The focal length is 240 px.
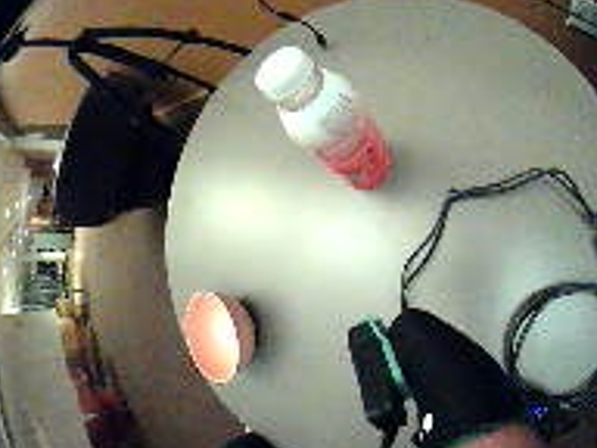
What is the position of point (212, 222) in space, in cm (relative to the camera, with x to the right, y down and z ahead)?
(-16.4, -0.3, 45.0)

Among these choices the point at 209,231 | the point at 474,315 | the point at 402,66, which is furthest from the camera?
the point at 209,231

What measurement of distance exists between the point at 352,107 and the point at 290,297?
9.98 inches

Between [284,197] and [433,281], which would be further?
[284,197]

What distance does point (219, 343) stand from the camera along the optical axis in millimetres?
359

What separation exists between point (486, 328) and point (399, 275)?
0.374 ft

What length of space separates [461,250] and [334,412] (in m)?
0.257

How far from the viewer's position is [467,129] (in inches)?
9.45

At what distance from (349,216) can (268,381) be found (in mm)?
275

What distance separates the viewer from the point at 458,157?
0.243 m

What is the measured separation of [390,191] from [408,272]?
0.099m

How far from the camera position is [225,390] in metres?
0.369

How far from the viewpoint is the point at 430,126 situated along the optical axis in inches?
10.44

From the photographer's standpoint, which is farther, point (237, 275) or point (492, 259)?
point (237, 275)

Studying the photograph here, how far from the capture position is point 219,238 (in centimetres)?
43.2

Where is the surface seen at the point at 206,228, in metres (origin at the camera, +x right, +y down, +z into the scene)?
(-0.180, 0.009, 0.458)

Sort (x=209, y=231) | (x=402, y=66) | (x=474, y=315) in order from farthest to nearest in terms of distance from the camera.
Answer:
(x=209, y=231), (x=402, y=66), (x=474, y=315)

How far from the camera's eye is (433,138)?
261 mm

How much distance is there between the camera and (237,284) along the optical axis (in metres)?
0.386

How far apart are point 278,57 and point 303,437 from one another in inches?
17.98

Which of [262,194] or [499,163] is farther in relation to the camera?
[262,194]

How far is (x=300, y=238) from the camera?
340 mm

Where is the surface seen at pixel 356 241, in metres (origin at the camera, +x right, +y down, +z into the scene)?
(0.072, 0.021, 0.296)
